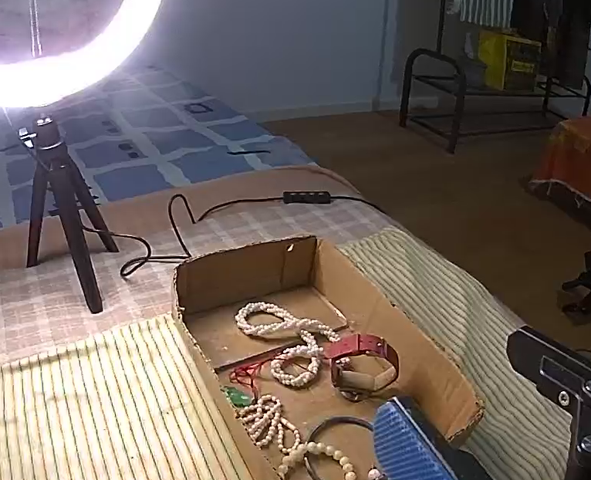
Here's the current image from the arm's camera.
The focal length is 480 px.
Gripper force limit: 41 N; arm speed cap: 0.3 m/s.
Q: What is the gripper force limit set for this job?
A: The gripper force limit is 41 N.
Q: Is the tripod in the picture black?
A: Yes, it is black.
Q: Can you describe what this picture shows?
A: An open cardboard box holding beaded jewellery, a red-strapped watch-like item and a blue striped object sits on a striped cloth, with a lit ring light on a tripod nearby and a dim room behind.
Q: How far off is the cardboard box located at (427,351) from whoever took this picture, in m? Roughly is fine.
A: 0.38 m
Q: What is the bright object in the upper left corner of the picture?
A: It is a lit ring light.
Q: Give me the depth of the point at (188,123). Report lengths in m. Roughly is fine.
A: 1.01 m
Q: Could you check which is nearer to the camera, the point at (487,282) or the point at (30,326)?
A: the point at (30,326)
